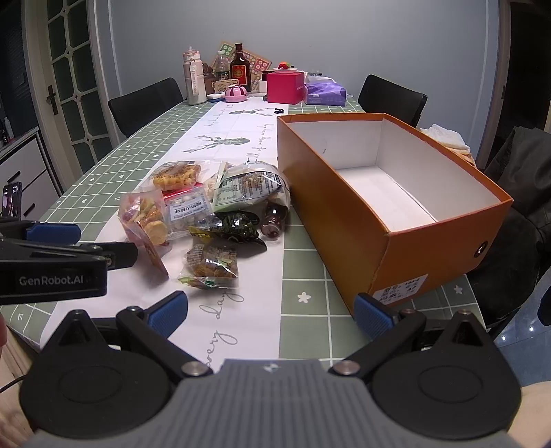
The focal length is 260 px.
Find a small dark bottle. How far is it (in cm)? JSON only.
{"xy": [272, 224], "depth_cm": 32.1}
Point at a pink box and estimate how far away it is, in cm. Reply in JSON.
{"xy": [286, 88], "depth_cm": 84.6}
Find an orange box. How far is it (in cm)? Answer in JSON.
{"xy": [396, 215], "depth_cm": 36.7}
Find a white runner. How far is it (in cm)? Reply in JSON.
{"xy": [238, 322], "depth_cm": 24.6}
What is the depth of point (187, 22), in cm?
89.9
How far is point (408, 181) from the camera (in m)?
0.402
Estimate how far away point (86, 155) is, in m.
1.559
